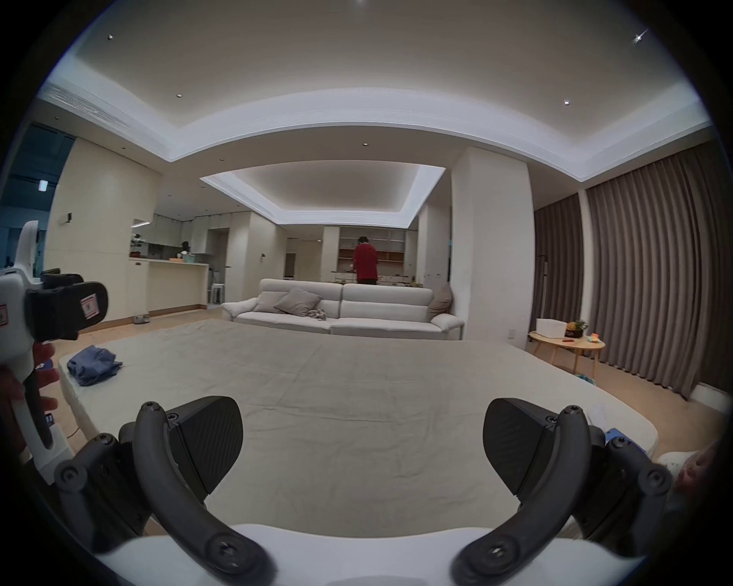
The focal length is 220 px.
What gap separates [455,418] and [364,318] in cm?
204.5

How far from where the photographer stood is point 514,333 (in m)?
1.93

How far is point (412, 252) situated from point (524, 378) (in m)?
5.53

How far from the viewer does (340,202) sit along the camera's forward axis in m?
4.88

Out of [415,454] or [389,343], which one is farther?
[389,343]

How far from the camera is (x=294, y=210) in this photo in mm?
5533

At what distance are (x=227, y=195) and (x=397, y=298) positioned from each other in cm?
374.3

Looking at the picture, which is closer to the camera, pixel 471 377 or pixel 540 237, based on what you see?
pixel 471 377

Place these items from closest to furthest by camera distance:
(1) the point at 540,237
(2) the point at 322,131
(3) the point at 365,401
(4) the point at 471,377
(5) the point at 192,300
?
(3) the point at 365,401
(4) the point at 471,377
(2) the point at 322,131
(1) the point at 540,237
(5) the point at 192,300

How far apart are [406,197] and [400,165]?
4.429 ft

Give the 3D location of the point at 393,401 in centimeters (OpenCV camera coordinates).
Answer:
(7.0, 29.2, 53.3)

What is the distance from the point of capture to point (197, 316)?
3078 mm

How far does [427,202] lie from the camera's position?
379.2 cm

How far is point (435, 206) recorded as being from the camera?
12.454 ft

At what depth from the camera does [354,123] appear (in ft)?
5.70

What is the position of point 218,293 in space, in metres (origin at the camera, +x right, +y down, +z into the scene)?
(-3.684, 0.008, 4.601)

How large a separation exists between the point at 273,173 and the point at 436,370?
157.43 inches

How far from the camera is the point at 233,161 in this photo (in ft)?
7.38

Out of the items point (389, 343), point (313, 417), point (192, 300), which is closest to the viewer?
point (313, 417)

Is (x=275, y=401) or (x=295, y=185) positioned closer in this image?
(x=275, y=401)

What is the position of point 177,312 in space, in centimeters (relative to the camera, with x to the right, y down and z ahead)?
(-355.2, 36.4, 304.7)

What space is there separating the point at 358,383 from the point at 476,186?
7.104 feet

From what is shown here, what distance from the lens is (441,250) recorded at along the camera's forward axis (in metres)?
3.85
